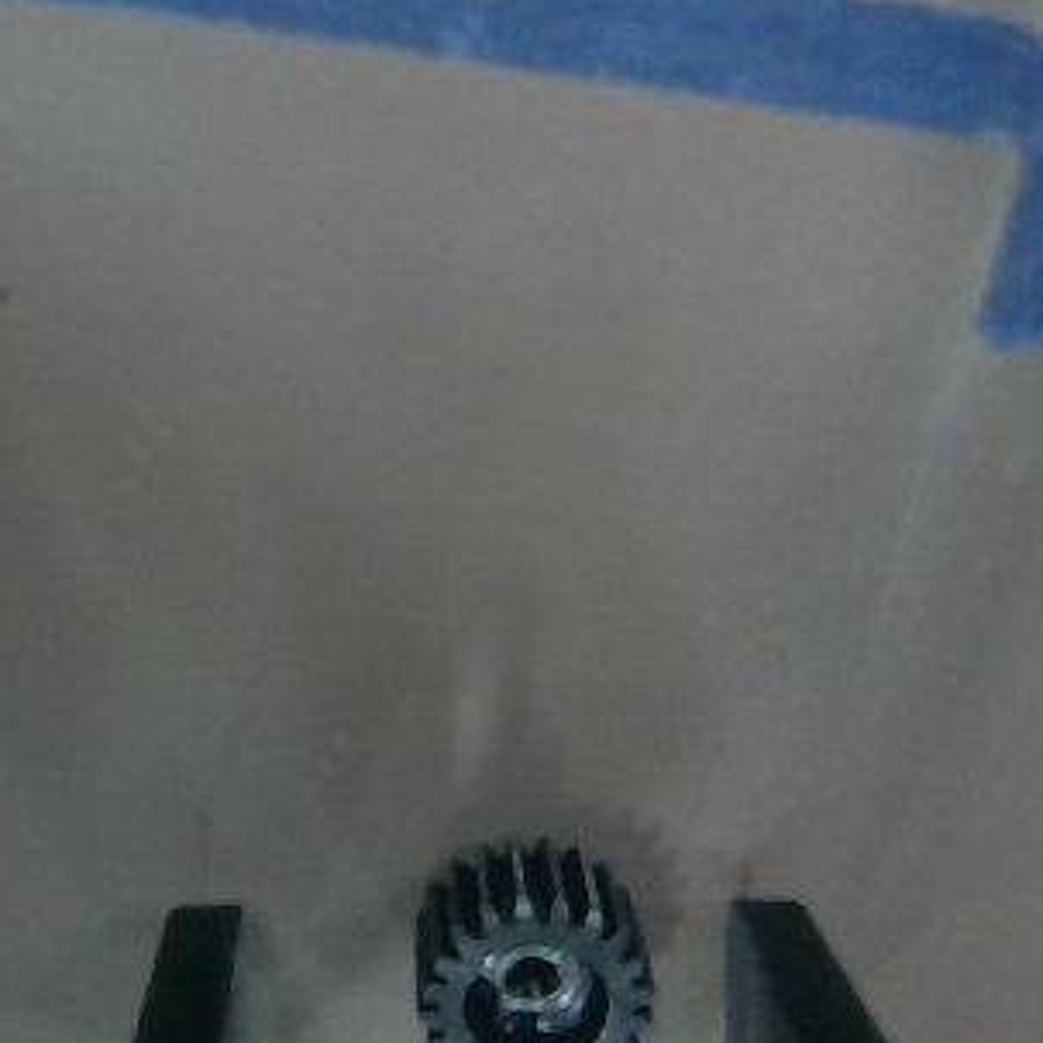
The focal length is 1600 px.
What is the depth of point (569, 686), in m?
0.148
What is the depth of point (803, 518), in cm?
14.3
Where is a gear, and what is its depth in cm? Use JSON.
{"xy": [538, 989], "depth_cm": 15.1}
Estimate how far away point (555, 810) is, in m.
0.152
